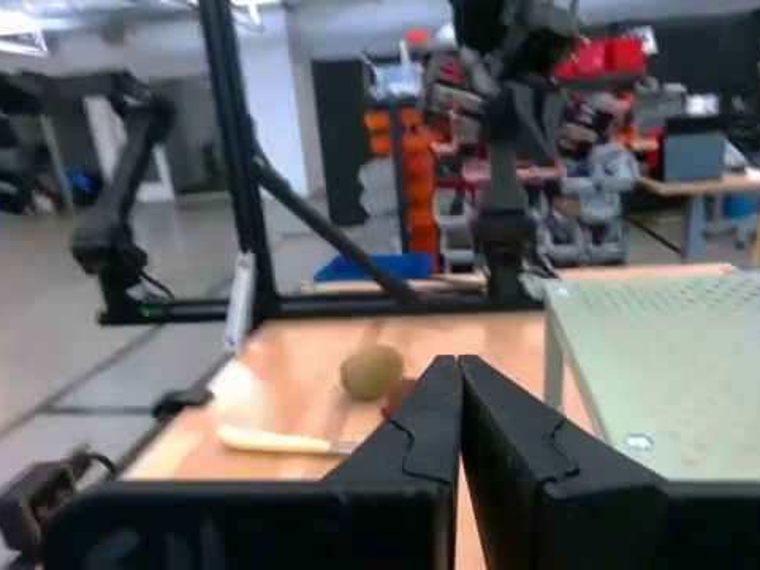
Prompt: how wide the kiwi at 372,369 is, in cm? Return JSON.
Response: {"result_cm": 6.6}

